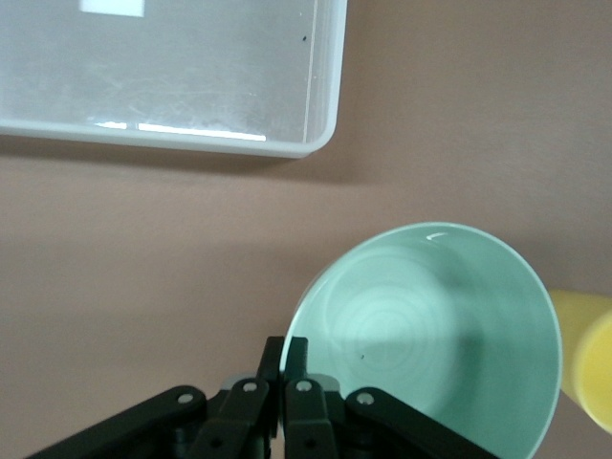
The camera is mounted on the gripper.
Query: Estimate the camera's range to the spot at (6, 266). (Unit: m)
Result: 0.276 m
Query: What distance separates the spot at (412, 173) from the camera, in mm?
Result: 271 mm
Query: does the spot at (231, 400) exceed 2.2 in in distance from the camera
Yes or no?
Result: Yes
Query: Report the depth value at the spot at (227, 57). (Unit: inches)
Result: 10.5 in
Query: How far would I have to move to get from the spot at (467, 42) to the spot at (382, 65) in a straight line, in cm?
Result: 6.3 cm
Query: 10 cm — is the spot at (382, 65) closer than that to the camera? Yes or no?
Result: No
